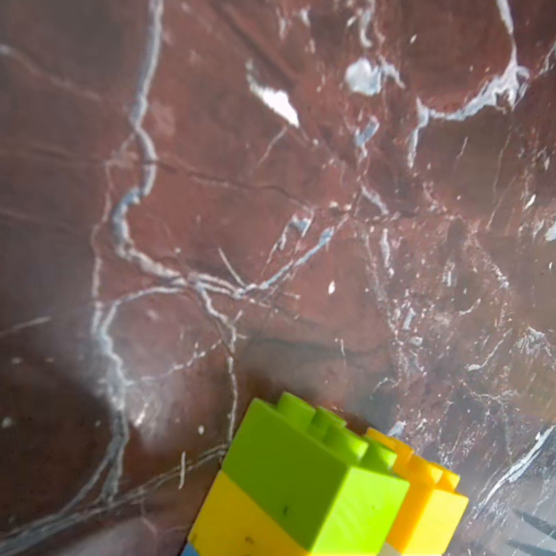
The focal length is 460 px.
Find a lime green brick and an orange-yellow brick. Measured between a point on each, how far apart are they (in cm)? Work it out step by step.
Lime green brick: pixel (309, 470), depth ≈ 10.1 cm
Orange-yellow brick: pixel (432, 509), depth ≈ 13.1 cm
Gap in the image plane ≈ 4.5 cm
Depth gap = 13.1 − 10.1 = 3.0 cm
Total distance = √(gap in the image plane² + depth gap²) = √(4.5² + 3.0²) = 5.4 cm
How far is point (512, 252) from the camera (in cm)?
18.8
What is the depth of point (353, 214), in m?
0.120
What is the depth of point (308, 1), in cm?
9.2
